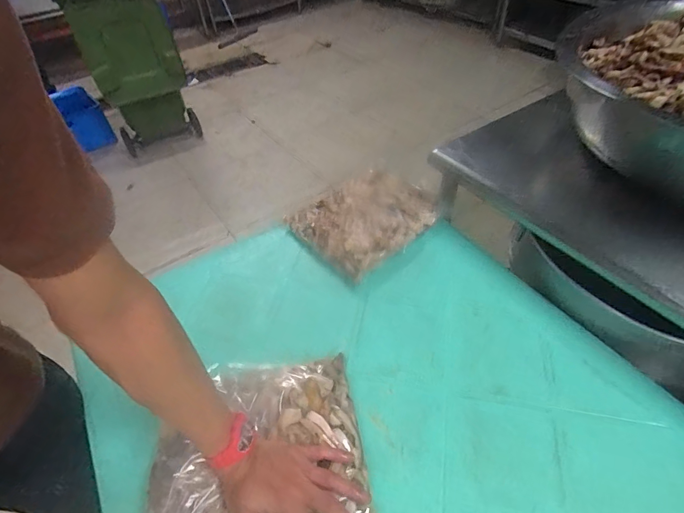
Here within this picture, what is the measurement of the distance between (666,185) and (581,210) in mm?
141

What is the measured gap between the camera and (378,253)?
73.5cm

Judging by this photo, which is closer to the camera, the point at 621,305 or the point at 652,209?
the point at 621,305

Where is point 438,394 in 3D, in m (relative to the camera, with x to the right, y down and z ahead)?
(0.149, 0.214, 0.587)

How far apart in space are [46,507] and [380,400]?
0.551m

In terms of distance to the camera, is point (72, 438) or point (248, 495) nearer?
point (248, 495)

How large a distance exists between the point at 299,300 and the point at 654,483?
23.18 inches

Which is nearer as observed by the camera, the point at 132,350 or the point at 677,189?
the point at 132,350

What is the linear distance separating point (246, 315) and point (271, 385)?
21.5 centimetres

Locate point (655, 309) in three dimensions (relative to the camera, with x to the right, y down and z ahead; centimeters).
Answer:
(44.9, 7.6, 54.4)

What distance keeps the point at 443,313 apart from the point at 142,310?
20.07 inches

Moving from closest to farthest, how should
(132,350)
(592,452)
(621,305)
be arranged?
(132,350), (592,452), (621,305)

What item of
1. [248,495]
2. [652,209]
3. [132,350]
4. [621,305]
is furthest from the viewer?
[652,209]

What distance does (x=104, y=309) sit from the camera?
0.315m

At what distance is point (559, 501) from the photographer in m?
0.491

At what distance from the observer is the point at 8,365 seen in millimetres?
434

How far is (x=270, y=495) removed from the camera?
0.457 meters

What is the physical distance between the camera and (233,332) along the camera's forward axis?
0.716m

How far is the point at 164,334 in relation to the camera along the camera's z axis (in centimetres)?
36.5

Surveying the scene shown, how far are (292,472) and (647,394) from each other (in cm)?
53.1

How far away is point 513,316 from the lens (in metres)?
0.668

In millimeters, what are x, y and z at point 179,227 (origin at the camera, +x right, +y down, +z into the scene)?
(-878, -154, 2049)

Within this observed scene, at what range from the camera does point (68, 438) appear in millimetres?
545
